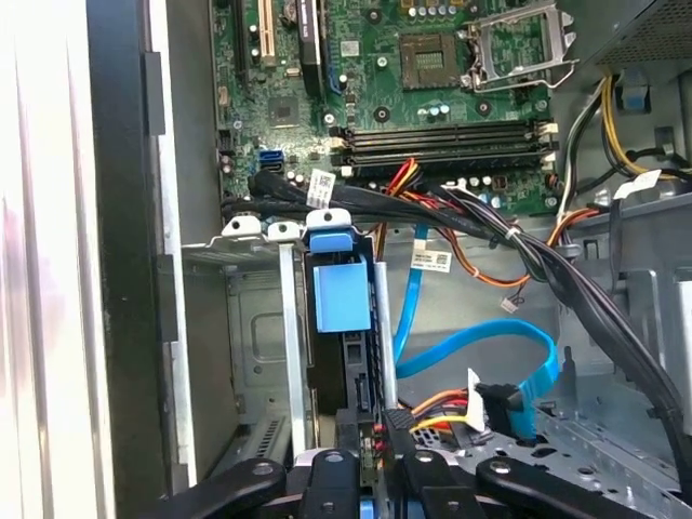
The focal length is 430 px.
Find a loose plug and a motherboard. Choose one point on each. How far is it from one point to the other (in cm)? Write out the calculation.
Loose plug: pixel (489, 399), depth: about 13.0 cm
Motherboard: pixel (433, 88), depth: about 31.4 cm
Offset across the image: about 17.2 cm
Depth offset = 31.4 - 13.0 = 18.4 cm
Distance = sqrt(offset across the image^2 + depth offset^2) = sqrt(17.2^2 + 18.4^2) = 25.2 cm
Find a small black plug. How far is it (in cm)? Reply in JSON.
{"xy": [395, 420], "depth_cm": 14.5}
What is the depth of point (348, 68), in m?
0.315
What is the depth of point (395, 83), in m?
0.314
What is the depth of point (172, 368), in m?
0.155
